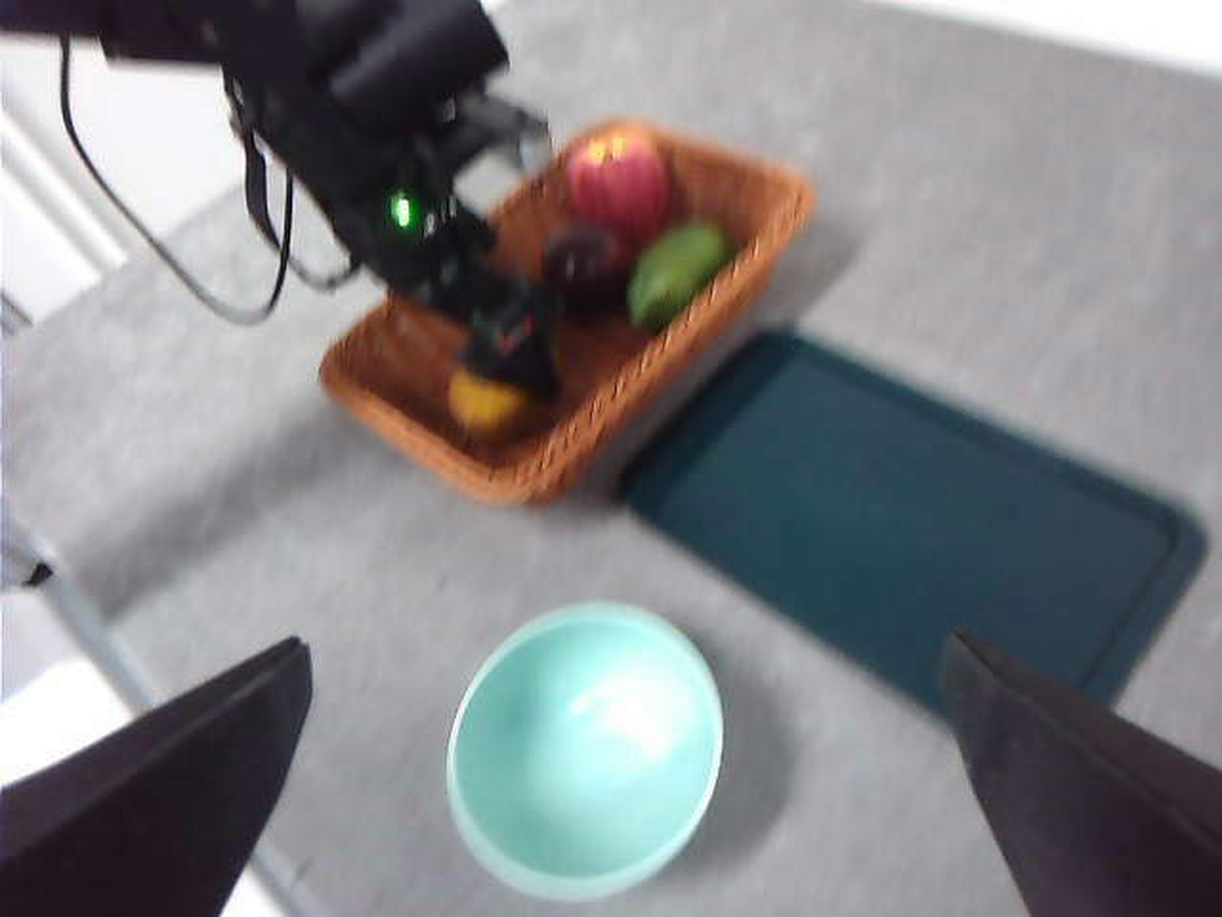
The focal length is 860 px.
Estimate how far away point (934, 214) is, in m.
0.584
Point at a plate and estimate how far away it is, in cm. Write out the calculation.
Location: (898, 526)
Opposite edges: (659, 430), (1148, 647)
Size in the image = √((1148 - 659)² + (647 - 430)²) = 535 px
Actual size ≈ 27.1 cm
Distance from the camera = focal length · actual size / size in the image = 860 · 27.1 / 535 = 43.6 cm
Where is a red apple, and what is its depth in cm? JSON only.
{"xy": [617, 182], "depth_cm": 56.1}
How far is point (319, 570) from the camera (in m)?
0.520
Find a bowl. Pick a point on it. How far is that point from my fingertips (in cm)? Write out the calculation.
Where the fingertips would meet: at (632, 662), depth ≈ 12.3 cm
Bowl: at (583, 749), depth ≈ 42.2 cm
Forward = object depth - fingertip depth = 42.2 - 12.3 = 29.9 cm
Right of the fingertips ≈ -2.2 cm
Down from the fingertips ≈ 11.4 cm
Total distance = √(forward² + right² + down²) = √(29.9² + (-2.2)² + 11.4²) = 32.1 cm
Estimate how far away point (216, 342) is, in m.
0.667
